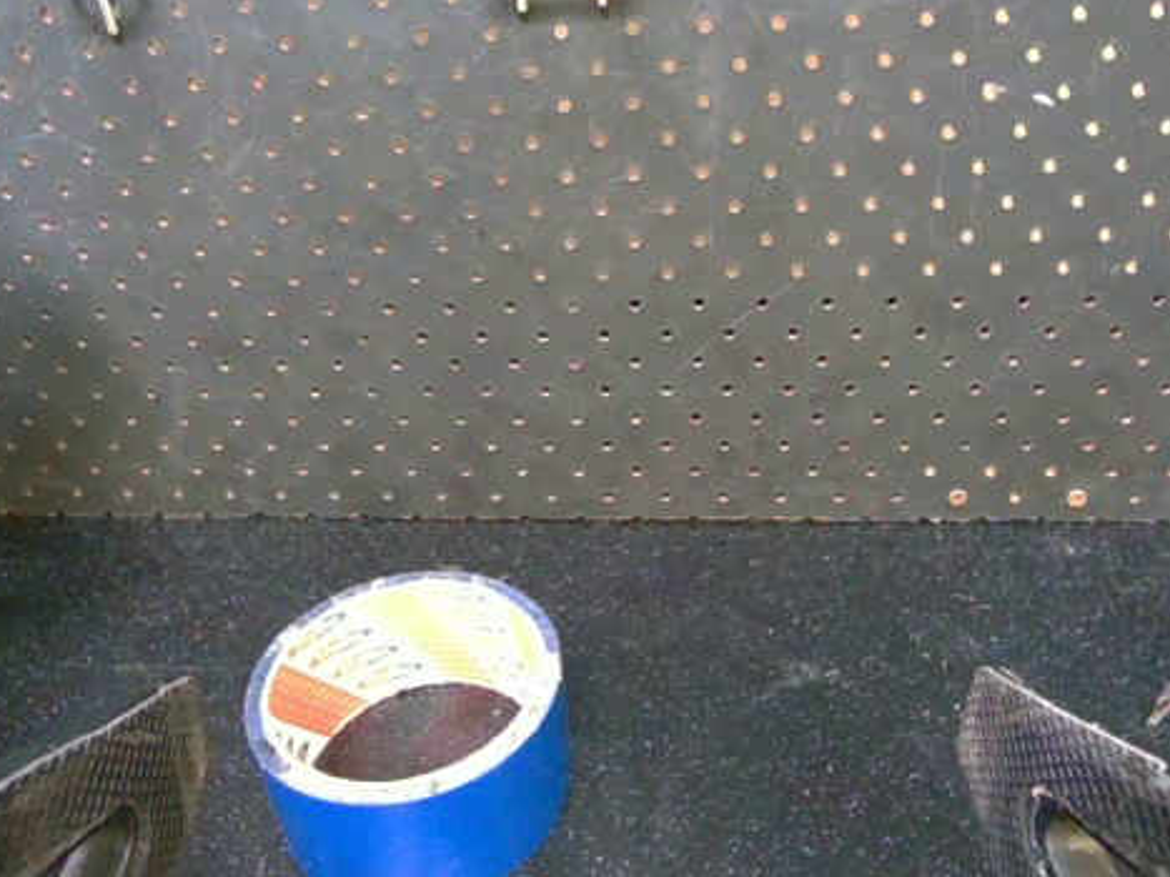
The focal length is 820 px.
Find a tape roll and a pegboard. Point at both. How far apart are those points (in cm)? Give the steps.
Tape roll: pixel (407, 690), depth ≈ 29.8 cm
Pegboard: pixel (797, 246), depth ≈ 31.6 cm
Difference across the image ≈ 22.1 cm
Depth difference = 31.6 - 29.8 = 1.8 cm
Total distance = √(difference across the image² + depth difference²) = √(22.1² + 1.8²) = 22.2 cm
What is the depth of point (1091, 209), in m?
0.300
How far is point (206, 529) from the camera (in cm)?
38.7
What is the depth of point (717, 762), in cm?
26.3
